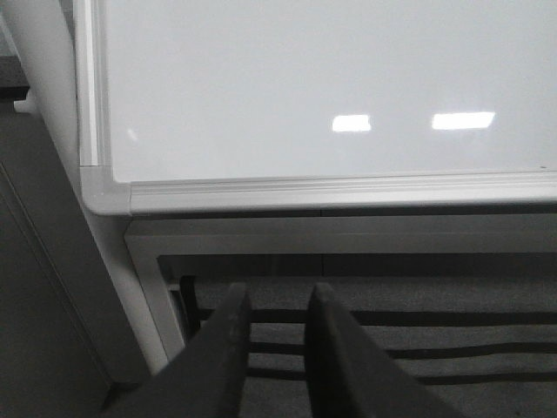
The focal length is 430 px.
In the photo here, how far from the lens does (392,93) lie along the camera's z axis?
9.66 inches

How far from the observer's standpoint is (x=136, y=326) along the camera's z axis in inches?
14.67

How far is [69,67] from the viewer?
25.9 centimetres

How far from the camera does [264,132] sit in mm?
256

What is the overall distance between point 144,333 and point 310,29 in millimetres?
289

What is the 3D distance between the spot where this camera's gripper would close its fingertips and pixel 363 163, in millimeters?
152

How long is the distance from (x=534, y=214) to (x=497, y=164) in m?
0.040

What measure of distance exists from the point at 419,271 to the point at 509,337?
0.098 metres

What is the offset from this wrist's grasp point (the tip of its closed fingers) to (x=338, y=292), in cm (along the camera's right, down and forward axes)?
(4.8, 4.8, 23.2)

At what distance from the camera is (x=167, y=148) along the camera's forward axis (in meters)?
0.263

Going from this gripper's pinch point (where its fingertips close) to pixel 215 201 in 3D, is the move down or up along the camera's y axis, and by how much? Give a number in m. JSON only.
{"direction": "up", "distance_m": 0.027}

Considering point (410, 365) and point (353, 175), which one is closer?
point (353, 175)

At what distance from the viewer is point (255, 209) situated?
0.850 feet

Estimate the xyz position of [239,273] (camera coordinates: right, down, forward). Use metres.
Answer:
(-0.032, 0.067, 0.352)

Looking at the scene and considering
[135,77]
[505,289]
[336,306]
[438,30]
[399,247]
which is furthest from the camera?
[505,289]

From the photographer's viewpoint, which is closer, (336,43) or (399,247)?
(336,43)

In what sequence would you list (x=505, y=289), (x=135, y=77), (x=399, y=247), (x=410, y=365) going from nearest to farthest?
(x=135, y=77)
(x=399, y=247)
(x=505, y=289)
(x=410, y=365)

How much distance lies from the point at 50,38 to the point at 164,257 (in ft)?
0.551

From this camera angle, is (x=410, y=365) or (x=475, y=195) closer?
(x=475, y=195)

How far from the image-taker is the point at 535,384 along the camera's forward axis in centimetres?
38.3

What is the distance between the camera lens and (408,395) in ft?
0.219

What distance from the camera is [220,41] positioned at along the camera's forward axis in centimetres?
25.3

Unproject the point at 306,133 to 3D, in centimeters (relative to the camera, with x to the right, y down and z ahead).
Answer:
(1.6, -3.4, 25.3)

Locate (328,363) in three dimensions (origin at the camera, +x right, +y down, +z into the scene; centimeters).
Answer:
(0.9, 3.3, 8.2)

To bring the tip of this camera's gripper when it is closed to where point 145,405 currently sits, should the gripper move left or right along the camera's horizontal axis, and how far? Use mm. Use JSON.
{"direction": "left", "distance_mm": 19}

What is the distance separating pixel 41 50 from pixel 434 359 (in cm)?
36.9

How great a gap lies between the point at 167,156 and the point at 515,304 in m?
0.280
